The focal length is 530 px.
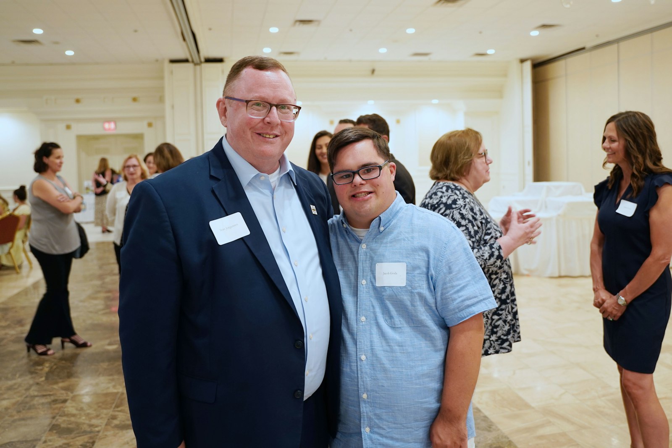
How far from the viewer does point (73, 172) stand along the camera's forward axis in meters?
14.4

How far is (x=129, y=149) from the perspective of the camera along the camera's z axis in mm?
14945

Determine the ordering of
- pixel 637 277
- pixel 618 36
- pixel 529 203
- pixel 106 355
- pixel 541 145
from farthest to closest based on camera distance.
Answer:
1. pixel 541 145
2. pixel 618 36
3. pixel 529 203
4. pixel 106 355
5. pixel 637 277

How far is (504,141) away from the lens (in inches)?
571

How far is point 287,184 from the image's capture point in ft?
5.49

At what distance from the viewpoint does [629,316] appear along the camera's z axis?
2.52 meters

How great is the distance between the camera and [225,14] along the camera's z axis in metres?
9.05

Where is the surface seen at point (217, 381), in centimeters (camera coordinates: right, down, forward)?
(-32, 42, 140)

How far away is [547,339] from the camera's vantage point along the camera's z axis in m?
4.91

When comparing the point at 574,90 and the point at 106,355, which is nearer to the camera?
the point at 106,355

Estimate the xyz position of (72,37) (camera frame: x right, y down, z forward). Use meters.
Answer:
(-5.05, -3.56, 10.05)

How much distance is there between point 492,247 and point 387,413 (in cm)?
89

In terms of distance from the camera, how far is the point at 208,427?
4.69 feet

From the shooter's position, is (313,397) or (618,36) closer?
(313,397)

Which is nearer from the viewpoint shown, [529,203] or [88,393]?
[88,393]

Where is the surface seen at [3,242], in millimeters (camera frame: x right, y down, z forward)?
(-5132, 278, 8109)

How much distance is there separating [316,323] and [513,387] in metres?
2.82

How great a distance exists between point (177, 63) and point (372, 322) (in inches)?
489

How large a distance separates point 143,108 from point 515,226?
13.2 meters

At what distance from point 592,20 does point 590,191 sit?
3.71 metres

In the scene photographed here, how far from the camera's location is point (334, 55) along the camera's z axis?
41.5ft

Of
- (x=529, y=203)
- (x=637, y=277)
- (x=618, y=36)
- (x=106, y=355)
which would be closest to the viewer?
(x=637, y=277)

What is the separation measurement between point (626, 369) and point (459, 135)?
1382mm
